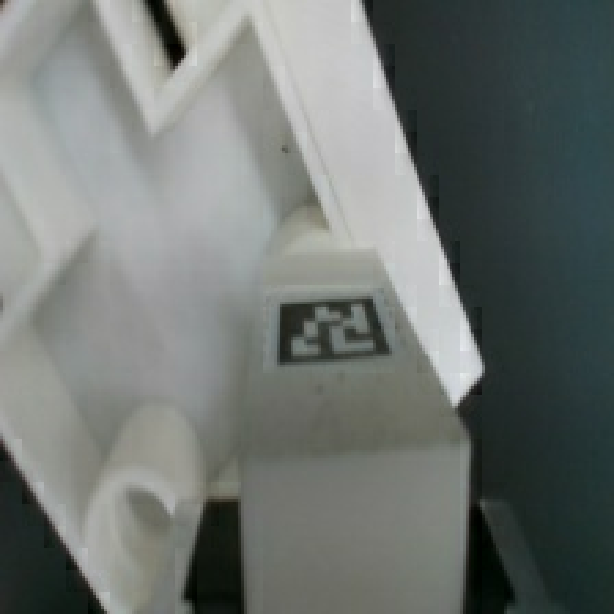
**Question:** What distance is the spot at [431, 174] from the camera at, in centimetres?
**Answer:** 14.9 centimetres or so.

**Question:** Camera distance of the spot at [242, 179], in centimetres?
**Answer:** The spot at [242, 179] sits about 14.3 centimetres away.

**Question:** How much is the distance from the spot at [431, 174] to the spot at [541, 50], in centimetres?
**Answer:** Just about 4.2 centimetres.

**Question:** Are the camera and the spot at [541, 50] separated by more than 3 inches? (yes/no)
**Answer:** yes

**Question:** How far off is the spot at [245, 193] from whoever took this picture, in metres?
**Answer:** It's roughly 0.144 metres from the lens.

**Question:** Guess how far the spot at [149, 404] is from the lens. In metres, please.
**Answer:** I'd say 0.154 metres.

